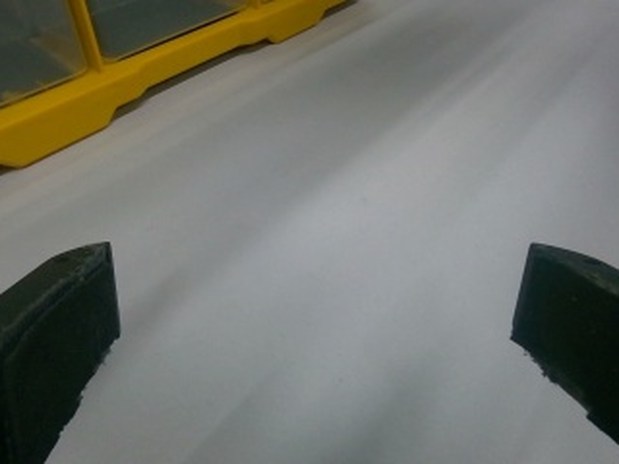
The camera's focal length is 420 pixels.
Could you check which is nearer to the camera, pixel (x=244, y=387) or pixel (x=478, y=229)? Use a full sentence.
In the comparison between pixel (x=244, y=387) and pixel (x=478, y=229), the closer to the camera is pixel (x=244, y=387).

Estimate the camera's range to pixel (x=296, y=265). Roughly is fine. Use a full sentence.
Pixel (x=296, y=265) is at a depth of 0.17 m.

Judge whether pixel (x=579, y=159) lies more than 0.4 m away from the camera. Return a boolean.
false

Checking: how far is pixel (x=606, y=445) from pixel (x=186, y=306)? Roughly is fine. Use a full sentence.
distance from pixel (x=606, y=445) to pixel (x=186, y=306) is roughly 0.14 m

depth check: pixel (x=186, y=306) vs pixel (x=29, y=165), which is farther
Use a full sentence.
As for pixel (x=186, y=306) and pixel (x=29, y=165), the farther away is pixel (x=29, y=165).

Measure how far pixel (x=296, y=265) and pixel (x=478, y=229) are from each other. Roughly is fine. Use a full sentence.
The distance of pixel (x=296, y=265) from pixel (x=478, y=229) is about 0.09 m.

Looking at this photo, what's the depth of pixel (x=606, y=445)? Roughly is fine. Use a full sentence.
Pixel (x=606, y=445) is at a depth of 0.14 m.

Pixel (x=244, y=387) from pixel (x=579, y=159), distance? Roughly is fine. Use a full sentence.
The distance from pixel (x=244, y=387) to pixel (x=579, y=159) is 0.21 m.

